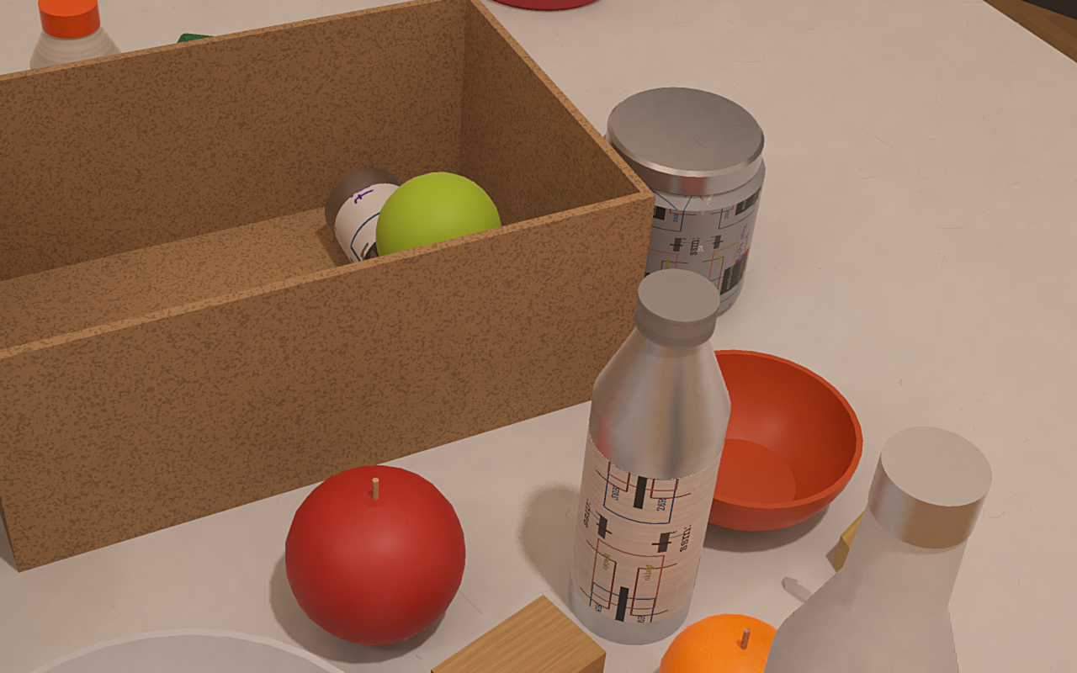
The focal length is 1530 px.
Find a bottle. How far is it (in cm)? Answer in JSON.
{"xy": [650, 465], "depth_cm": 57.8}
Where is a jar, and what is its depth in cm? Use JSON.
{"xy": [695, 179], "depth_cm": 74.6}
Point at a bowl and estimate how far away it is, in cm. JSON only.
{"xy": [781, 443], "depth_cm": 73.6}
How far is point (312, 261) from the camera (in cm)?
82.4
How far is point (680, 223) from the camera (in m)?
0.759
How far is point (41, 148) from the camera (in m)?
0.757
